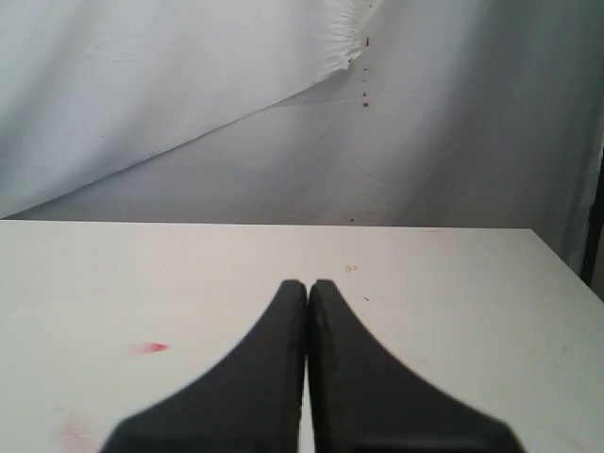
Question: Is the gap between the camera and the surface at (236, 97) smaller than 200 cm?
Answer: yes

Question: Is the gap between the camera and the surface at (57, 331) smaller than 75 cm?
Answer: yes

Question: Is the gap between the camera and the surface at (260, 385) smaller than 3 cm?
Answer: no

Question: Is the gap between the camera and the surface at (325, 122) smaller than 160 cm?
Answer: yes

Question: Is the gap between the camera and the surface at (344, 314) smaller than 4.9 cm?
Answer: no

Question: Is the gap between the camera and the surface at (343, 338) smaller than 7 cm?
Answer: no

